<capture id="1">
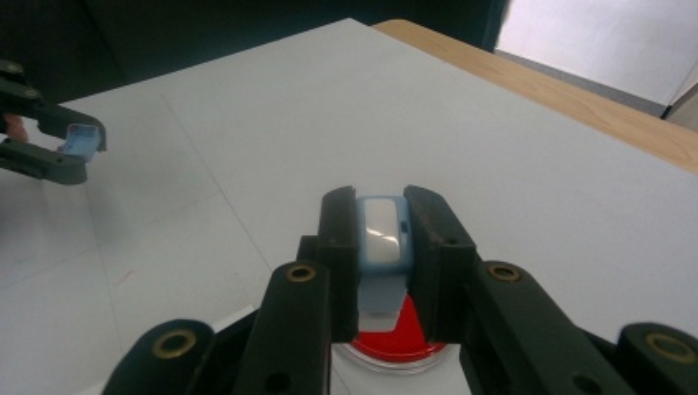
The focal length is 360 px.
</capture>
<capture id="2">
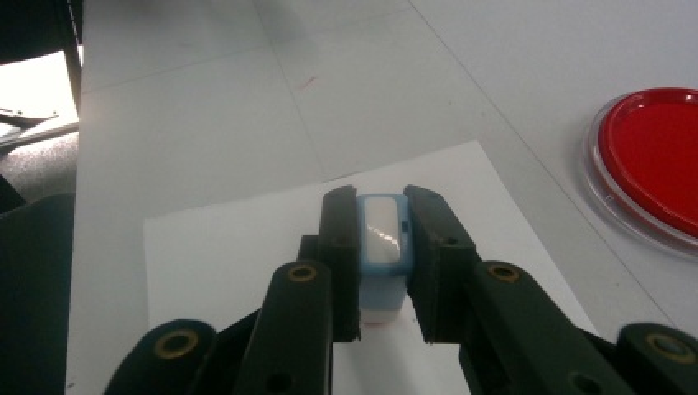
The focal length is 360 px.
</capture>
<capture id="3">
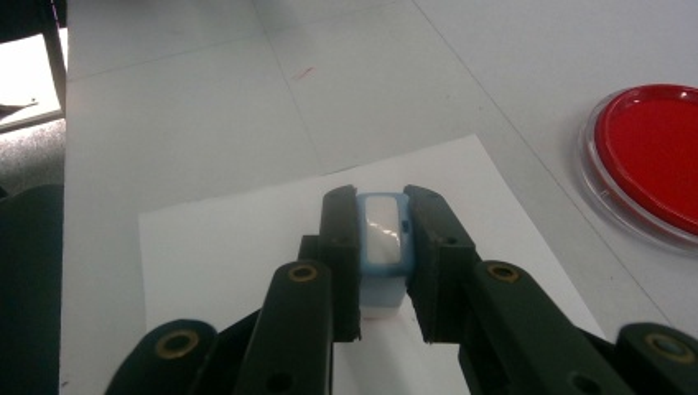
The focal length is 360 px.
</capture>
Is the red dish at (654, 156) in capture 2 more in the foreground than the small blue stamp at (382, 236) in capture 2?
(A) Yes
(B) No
B

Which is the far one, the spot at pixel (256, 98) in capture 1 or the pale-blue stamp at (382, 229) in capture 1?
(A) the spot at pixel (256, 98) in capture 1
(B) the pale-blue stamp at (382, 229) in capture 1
A

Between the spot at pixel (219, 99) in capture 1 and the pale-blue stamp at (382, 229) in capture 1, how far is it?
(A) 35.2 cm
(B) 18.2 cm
A

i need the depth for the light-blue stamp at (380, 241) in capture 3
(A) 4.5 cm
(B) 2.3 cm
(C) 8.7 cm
C

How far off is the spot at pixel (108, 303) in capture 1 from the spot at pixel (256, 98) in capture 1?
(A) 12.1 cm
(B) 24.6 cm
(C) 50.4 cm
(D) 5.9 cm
B

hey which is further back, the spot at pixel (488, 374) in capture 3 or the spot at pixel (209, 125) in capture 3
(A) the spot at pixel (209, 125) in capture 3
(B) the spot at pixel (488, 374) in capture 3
A

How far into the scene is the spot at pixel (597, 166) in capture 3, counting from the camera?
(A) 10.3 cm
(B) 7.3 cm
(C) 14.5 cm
C

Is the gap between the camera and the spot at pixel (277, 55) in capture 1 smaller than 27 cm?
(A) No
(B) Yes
A

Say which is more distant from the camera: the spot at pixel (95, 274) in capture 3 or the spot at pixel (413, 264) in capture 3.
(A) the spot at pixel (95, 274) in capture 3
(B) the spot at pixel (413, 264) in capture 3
A

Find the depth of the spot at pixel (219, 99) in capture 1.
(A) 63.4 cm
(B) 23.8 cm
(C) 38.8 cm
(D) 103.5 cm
C

